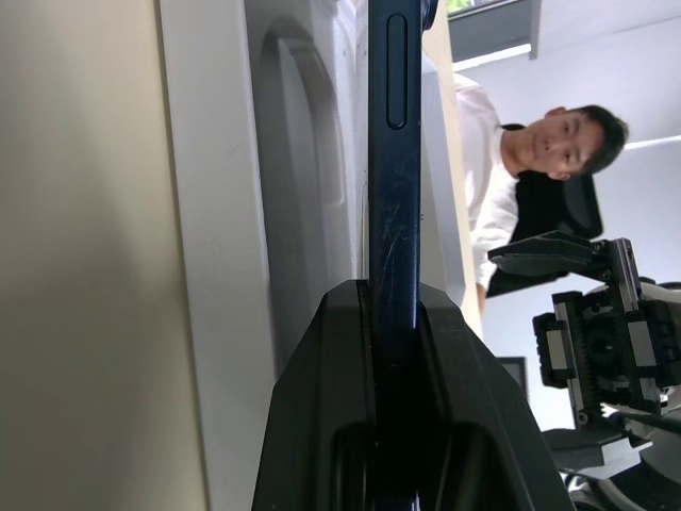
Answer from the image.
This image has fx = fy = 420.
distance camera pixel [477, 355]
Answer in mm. approximately 68mm
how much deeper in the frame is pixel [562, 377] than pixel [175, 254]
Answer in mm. approximately 99mm
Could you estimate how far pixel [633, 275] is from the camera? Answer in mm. approximately 195mm
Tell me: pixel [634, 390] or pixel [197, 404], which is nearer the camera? pixel [197, 404]
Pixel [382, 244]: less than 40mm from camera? nope
